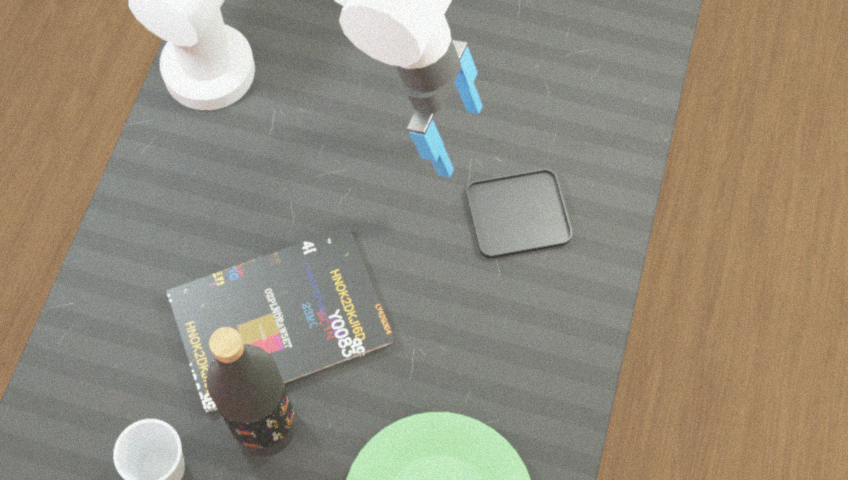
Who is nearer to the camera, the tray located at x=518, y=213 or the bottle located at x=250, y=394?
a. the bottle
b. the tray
a
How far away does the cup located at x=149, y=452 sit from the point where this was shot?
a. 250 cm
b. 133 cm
b
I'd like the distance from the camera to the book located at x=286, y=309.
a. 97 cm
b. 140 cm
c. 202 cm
b
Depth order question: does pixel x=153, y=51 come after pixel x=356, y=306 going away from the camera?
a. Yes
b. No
a
